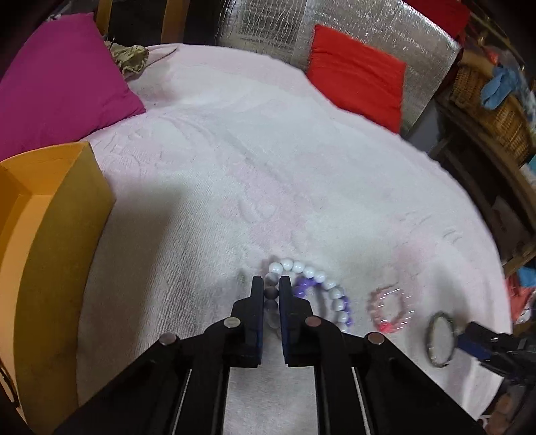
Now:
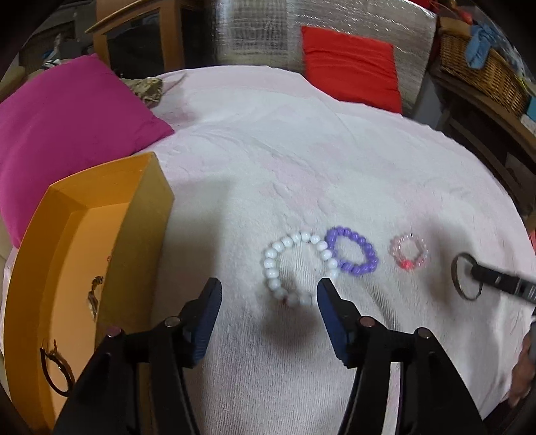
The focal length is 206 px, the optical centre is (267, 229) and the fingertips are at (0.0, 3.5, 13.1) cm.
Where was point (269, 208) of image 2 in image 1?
[226, 237]
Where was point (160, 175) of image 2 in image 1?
[95, 170]
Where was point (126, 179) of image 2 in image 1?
[61, 169]
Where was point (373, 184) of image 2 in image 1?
[362, 217]
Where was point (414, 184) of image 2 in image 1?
[407, 223]
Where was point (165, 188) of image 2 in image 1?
[100, 188]
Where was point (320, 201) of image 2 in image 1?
[295, 233]
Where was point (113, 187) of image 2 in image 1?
[52, 175]
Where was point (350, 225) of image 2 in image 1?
[326, 270]
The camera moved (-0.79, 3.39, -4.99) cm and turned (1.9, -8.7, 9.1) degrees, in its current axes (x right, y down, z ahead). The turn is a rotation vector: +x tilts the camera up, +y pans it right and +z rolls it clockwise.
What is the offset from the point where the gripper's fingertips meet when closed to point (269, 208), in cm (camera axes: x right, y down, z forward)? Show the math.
Same point in image 1: (226, 237)
Lens distortion: small
With the camera's turn undone = (226, 237) rotated by (-1.9, 8.7, -9.1) degrees = (260, 247)
Disparity in y = 247 - 208 = 39 px
Pixels from centre = 247 - 229 = 18 px
Depth = (focal length * move down - pixels from centre * move ahead) / disparity = (206 * 3.39 - 18 * (-4.99)) / 39 = (698.34 - (-89.82)) / 39 = 788.16 / 39 = 20.2 cm
Right of the camera = (x - centre x) * depth / focal length = (269 - 267) * 20.2 / 206 = 0.2 cm
Down from the camera = (y - centre y) * depth / focal length = (208 - 229) * 20.2 / 206 = -2.1 cm
From the fingertips = (right, down, depth) - fingertips = (0.2, -2.1, 20.2) - (0.0, 3.5, 13.1) = (0.2, -5.6, 7.1) cm
Between the fingers? no
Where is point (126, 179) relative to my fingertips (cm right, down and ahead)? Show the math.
Same point in image 1: (61, 169)
Lens distortion: too large to triangulate
Depth ≈ 17.7 cm
Right of the camera ≈ -15.1 cm
Down from the camera ≈ -5.4 cm
From the fingertips = (right, down, depth) - fingertips = (-15.1, -5.4, 17.7) - (0.0, 3.5, 13.1) = (-15.1, -8.9, 4.6) cm
Between the fingers? no
